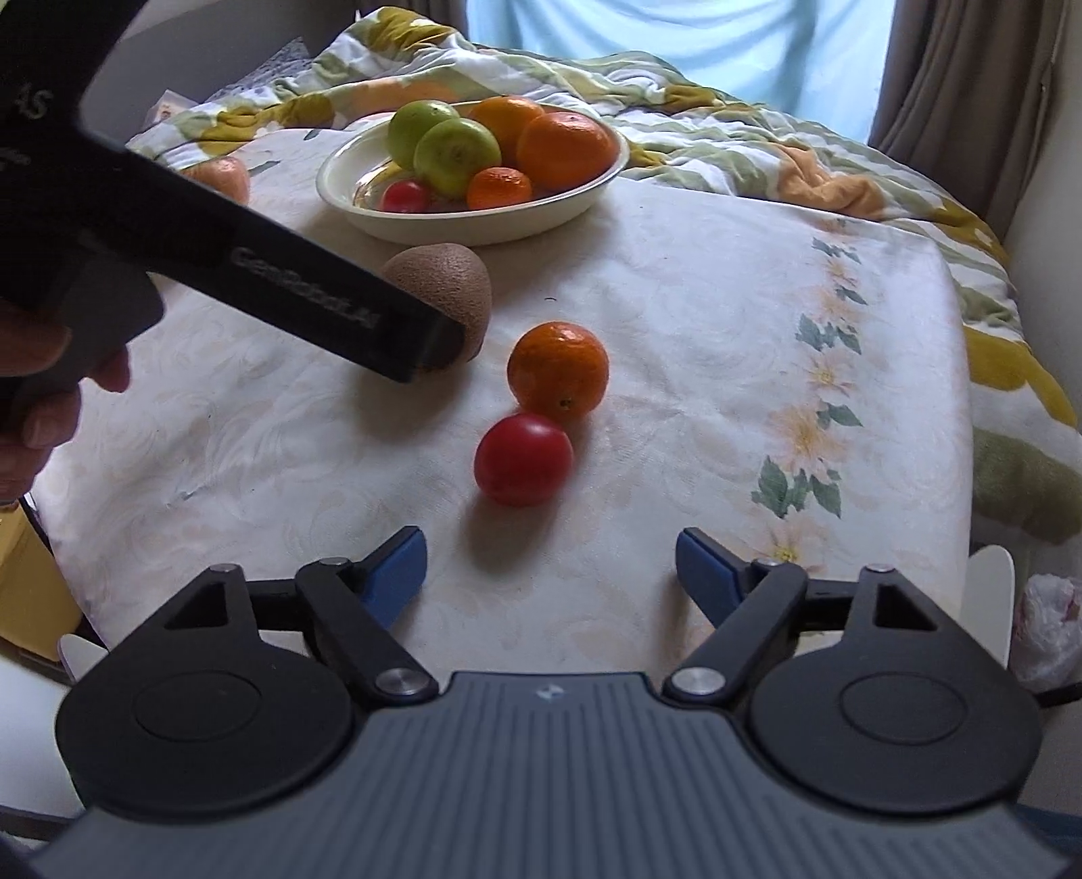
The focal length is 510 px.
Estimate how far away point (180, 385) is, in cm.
20.9
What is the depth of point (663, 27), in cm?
112.4
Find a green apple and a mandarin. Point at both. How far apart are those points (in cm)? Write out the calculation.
Green apple: at (414, 117), depth ≈ 28.4 cm
Mandarin: at (558, 367), depth ≈ 17.4 cm
Offset in the image plane ≈ 20.2 cm
Depth offset = 28.4 − 17.4 = 11.0 cm
Straight-line distance = √(offset in the image plane² + depth offset²) = √(20.2² + 11.0²) = 23.0 cm
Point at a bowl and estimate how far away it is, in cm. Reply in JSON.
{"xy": [362, 159], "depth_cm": 31.3}
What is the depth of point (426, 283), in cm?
19.0
